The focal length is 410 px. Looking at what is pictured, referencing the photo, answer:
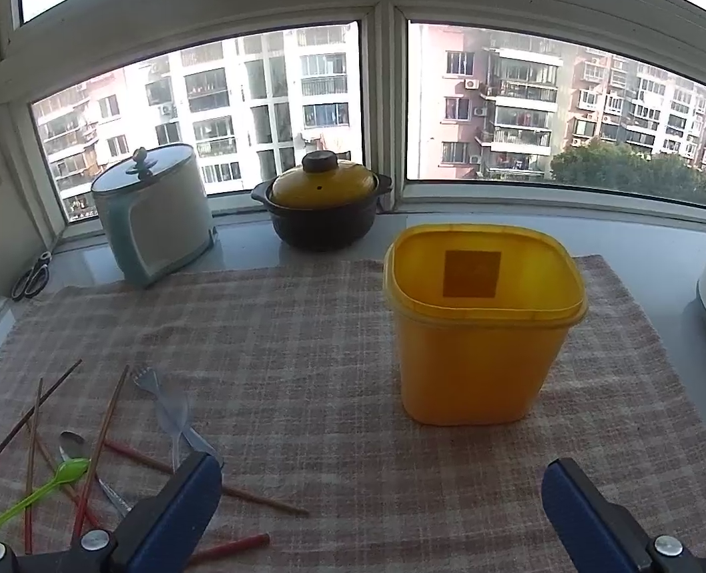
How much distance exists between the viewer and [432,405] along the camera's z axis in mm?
320

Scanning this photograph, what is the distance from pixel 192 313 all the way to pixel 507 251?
1.214ft

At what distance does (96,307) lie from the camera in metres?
0.517

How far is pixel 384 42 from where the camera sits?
1.675ft

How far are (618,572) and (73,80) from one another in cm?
84.6

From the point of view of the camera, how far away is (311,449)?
32.8cm

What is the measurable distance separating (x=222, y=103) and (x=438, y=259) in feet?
1.604

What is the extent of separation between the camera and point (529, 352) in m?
0.267

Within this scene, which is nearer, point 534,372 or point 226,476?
point 534,372

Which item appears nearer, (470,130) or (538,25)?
(538,25)

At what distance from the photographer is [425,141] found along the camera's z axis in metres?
0.661

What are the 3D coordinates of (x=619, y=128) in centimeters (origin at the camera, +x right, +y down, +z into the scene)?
(48.6, -31.6, 61.0)

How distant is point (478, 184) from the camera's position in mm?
698

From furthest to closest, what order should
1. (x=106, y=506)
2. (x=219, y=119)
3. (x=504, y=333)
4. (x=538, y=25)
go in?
(x=219, y=119) → (x=538, y=25) → (x=106, y=506) → (x=504, y=333)

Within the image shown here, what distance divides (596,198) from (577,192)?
0.042 m

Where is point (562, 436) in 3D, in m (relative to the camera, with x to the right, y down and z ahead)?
(0.187, 0.131, 0.315)

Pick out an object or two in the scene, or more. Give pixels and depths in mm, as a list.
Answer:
- yellow container (484, 336): 256 mm

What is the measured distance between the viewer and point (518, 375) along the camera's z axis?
0.285 meters
